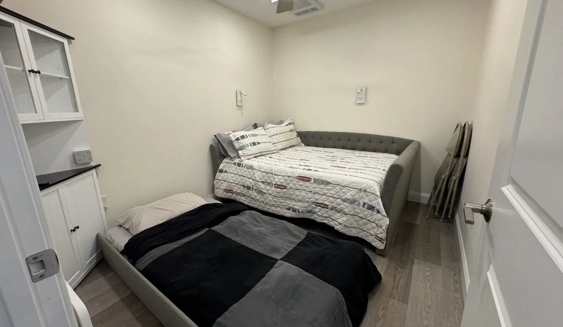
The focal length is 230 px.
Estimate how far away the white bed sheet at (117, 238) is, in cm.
193.8
